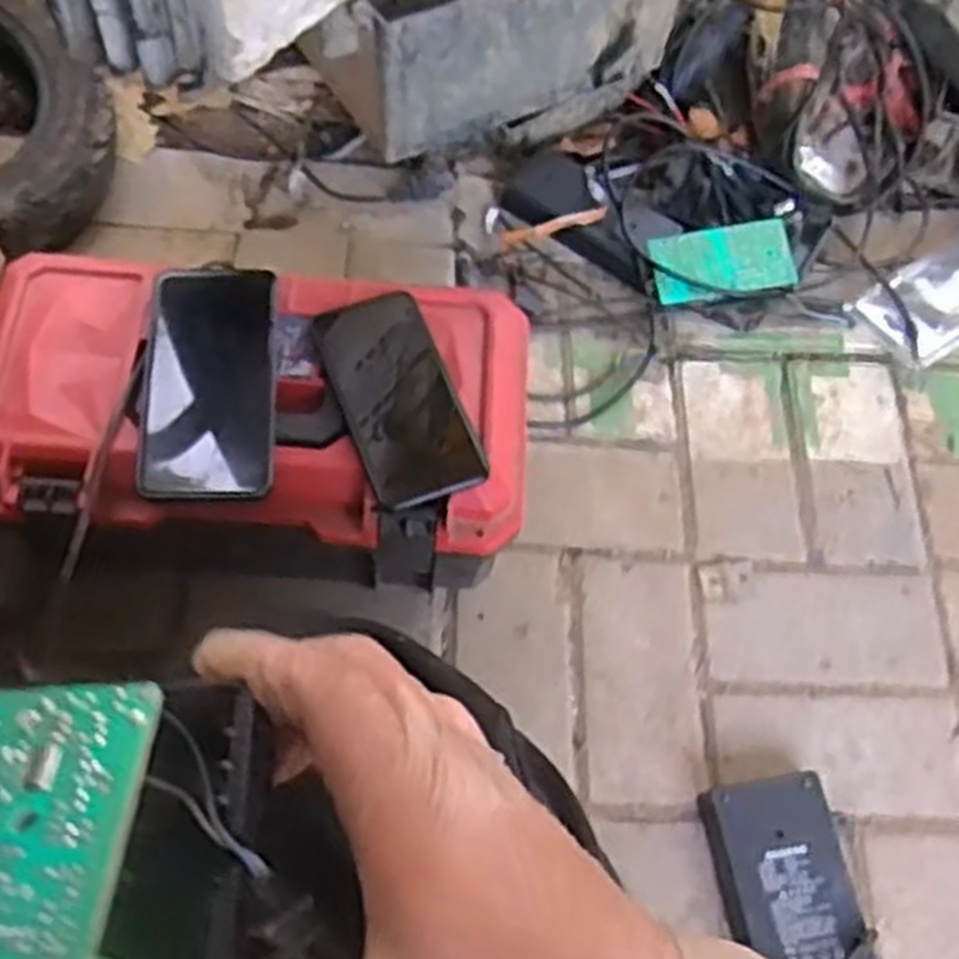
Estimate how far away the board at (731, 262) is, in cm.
93.9
